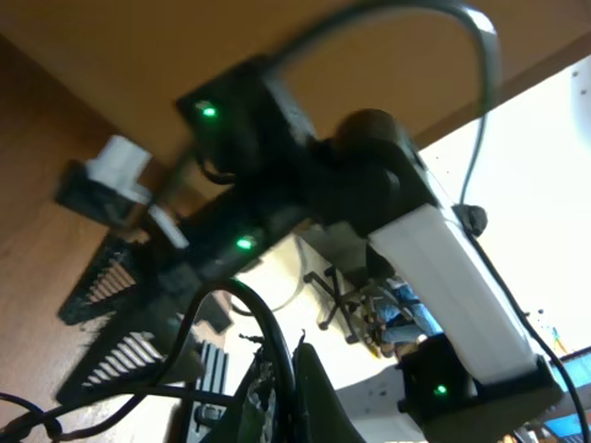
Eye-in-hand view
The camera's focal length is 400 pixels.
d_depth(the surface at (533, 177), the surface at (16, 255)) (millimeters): 2050
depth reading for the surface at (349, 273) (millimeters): 3323
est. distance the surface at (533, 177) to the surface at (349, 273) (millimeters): 1512
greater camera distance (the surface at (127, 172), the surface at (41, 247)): surface at (41, 247)
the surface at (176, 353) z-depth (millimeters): 222
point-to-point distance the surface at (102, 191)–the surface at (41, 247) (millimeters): 411
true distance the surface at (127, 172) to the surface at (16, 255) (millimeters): 401
